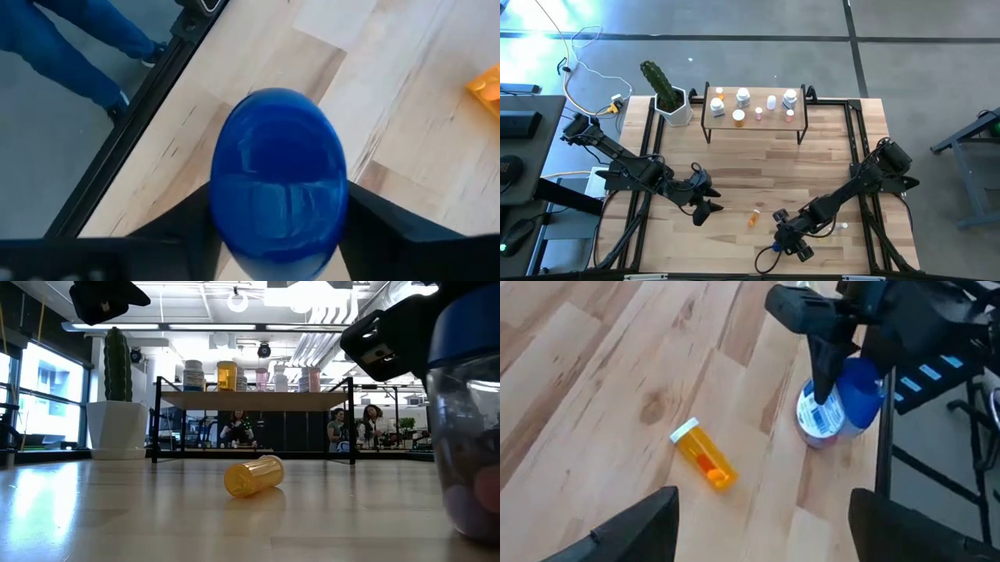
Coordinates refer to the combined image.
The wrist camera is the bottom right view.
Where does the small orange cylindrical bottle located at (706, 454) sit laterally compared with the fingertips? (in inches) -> Left by 1.5 in
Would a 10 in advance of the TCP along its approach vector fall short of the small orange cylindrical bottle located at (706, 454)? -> No
